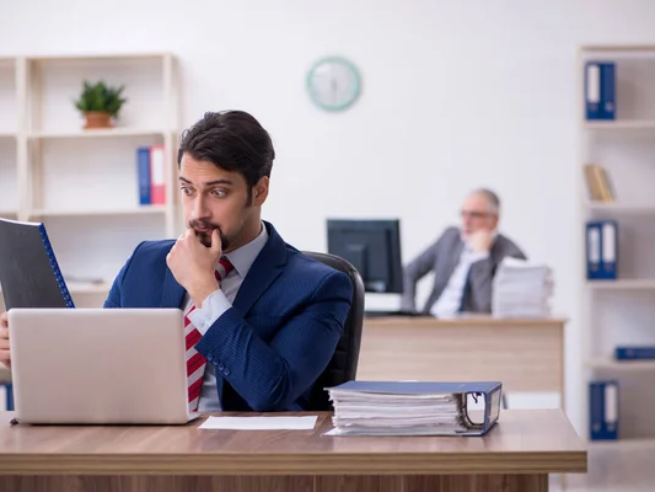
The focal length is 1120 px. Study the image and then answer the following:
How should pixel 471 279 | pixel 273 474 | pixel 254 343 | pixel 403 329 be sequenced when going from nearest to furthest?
pixel 273 474, pixel 254 343, pixel 403 329, pixel 471 279

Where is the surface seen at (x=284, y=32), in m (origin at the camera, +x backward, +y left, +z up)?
(-6.29, 0.24, 1.20)

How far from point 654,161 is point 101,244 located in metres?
3.16

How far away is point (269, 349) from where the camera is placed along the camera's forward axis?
7.12ft

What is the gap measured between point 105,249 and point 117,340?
182 inches

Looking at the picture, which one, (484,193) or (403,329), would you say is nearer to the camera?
(403,329)

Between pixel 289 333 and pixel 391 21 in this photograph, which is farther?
pixel 391 21

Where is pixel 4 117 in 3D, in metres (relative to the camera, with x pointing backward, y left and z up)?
(-6.40, 1.85, 0.73)

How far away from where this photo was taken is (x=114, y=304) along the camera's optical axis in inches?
98.1

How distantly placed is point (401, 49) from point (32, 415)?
15.2 ft

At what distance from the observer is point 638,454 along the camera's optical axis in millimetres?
5657

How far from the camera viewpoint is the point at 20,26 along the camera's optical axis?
6.40m

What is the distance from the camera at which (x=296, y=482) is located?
68.8 inches

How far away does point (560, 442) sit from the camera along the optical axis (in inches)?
67.8

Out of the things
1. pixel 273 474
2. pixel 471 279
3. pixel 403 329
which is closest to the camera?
pixel 273 474

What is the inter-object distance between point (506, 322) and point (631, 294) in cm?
164

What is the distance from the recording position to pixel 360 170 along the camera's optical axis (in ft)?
20.6

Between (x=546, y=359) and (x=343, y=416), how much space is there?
10.5ft

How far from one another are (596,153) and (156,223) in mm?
2505

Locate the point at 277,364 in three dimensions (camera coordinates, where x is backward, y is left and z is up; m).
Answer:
(-2.16, 0.10, -0.23)

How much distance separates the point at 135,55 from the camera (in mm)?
6057

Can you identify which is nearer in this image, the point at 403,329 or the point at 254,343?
the point at 254,343

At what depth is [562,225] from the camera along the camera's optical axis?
623cm
